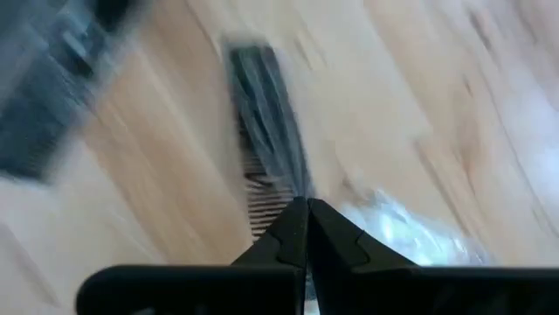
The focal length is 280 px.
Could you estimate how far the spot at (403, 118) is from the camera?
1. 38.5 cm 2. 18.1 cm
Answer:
2
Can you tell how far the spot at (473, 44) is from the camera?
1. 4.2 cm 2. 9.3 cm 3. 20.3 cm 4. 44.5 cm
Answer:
3
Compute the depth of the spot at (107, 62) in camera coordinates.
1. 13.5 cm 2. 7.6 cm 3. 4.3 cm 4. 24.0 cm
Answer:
1
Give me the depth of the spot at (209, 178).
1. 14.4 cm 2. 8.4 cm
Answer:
1
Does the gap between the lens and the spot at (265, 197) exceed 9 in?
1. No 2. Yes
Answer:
1
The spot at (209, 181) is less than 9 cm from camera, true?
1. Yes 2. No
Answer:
2
